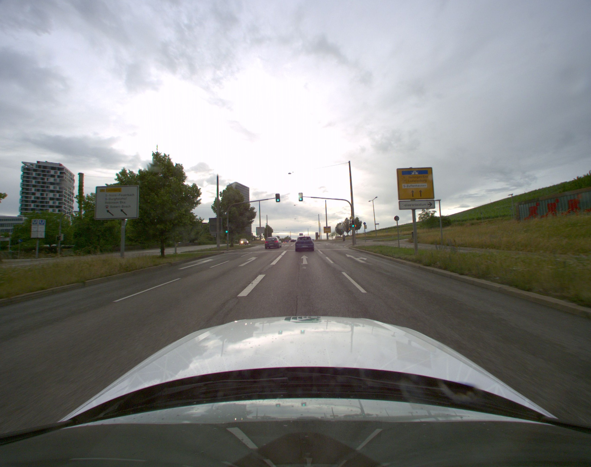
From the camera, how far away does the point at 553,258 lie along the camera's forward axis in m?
6.07

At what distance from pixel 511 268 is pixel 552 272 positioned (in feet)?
2.48

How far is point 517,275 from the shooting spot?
5.63 meters

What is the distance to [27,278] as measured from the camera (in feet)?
23.4

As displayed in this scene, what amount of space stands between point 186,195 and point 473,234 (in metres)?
24.5

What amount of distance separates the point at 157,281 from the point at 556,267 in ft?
40.1

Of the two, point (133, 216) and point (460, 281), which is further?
point (133, 216)

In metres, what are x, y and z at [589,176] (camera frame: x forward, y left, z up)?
(41.13, -53.92, 10.17)

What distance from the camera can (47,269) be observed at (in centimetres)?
869

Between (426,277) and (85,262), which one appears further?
(85,262)

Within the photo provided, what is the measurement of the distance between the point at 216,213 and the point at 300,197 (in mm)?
15162

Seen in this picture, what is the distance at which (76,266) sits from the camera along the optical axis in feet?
30.2

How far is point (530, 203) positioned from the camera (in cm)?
2444

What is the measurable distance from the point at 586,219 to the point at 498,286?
45.8 feet

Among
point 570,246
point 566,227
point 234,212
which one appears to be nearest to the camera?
point 570,246

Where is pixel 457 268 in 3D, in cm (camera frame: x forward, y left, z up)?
(744, -533, -119)

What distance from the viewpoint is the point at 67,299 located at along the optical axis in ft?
20.7

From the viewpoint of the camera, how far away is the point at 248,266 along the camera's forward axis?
11.3 metres

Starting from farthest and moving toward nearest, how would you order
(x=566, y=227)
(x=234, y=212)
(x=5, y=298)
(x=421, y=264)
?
(x=234, y=212) → (x=566, y=227) → (x=421, y=264) → (x=5, y=298)

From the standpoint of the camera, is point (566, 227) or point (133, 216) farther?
point (566, 227)

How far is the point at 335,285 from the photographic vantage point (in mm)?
6496

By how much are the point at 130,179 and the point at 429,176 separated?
65.4 ft

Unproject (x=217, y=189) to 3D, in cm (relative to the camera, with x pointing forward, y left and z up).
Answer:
(3190, 1181, 610)
